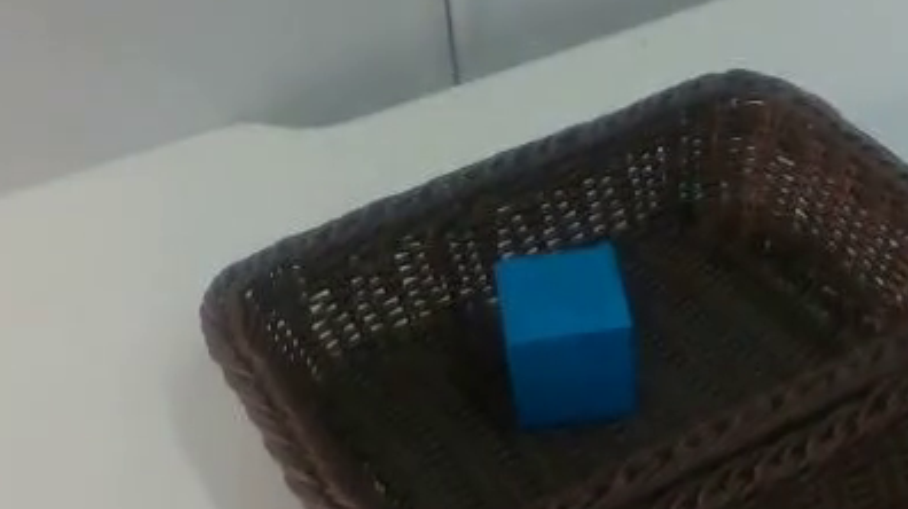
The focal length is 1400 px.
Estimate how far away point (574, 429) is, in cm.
57.5
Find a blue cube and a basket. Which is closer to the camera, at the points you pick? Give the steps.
Blue cube: pixel (565, 303), depth ≈ 55.1 cm
Basket: pixel (794, 264), depth ≈ 64.1 cm
Compare the depths: 55.1 < 64.1
Closer: blue cube
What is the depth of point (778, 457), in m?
0.50
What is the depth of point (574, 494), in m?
0.48
